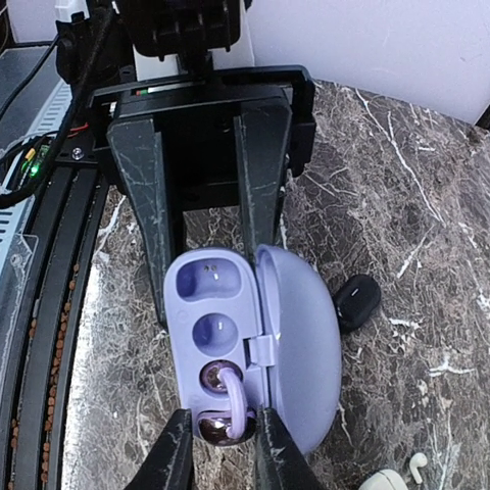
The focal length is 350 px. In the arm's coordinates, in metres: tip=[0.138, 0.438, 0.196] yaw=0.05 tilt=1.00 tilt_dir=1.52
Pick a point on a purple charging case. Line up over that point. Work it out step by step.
Purple charging case: at (267, 322)
Where the gripper would land: (224, 423)
Gap right in the picture ≈ 0.010 m
Gap up in the picture ≈ 0.027 m
Picture right, in the arm's axes = (cos(yaw), sin(yaw)) = (cos(0.05), sin(0.05)) = (0.999, 0.050)
Picture up, in the arm's axes = (-sin(yaw), cos(yaw)) = (-0.050, 0.999)
Move = gap right · picture right + gap up · picture up = 0.010 · (0.999, 0.050) + 0.027 · (-0.050, 0.999) = (0.009, 0.027) m
Goal = tip + move = (0.138, 0.438) + (0.009, 0.027) = (0.147, 0.465) m
Length of the move = √(0.009² + 0.027²) = 0.028 m
Already lined up (within 0.02 m)? 0.028 ≥ 0.02, so no
